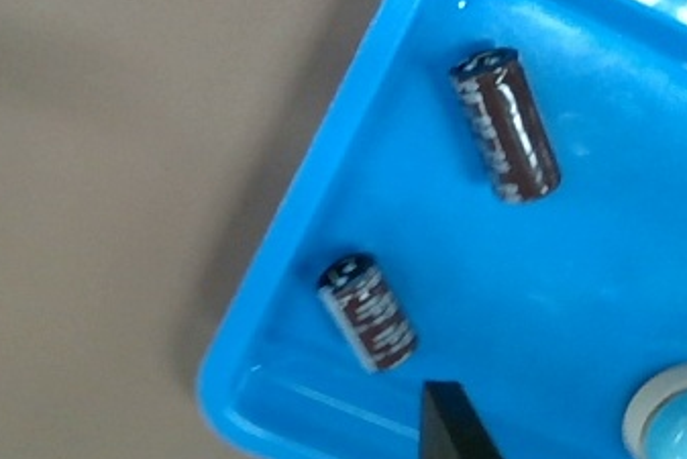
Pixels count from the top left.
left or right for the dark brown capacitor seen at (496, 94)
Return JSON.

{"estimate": "right"}

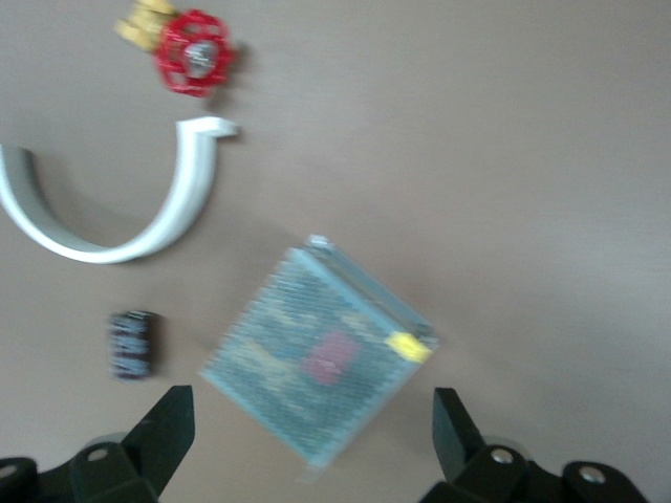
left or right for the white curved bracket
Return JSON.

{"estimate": "left"}

